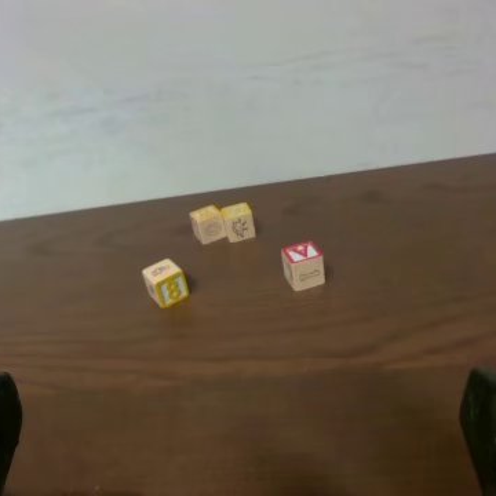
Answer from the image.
Is the red-V cube at pixel (303, 265) positioned less than 70 cm from the arm's fingertips? (yes/no) -> yes
Looking at this photo, what's the depth of the single cube at pixel (166, 281), in centimeters? -> I'd say 40.2 cm.
How far do I need to slide sideways to line up with the single cube at pixel (166, 281), in centimeters? -> 6.1 cm left, approximately.
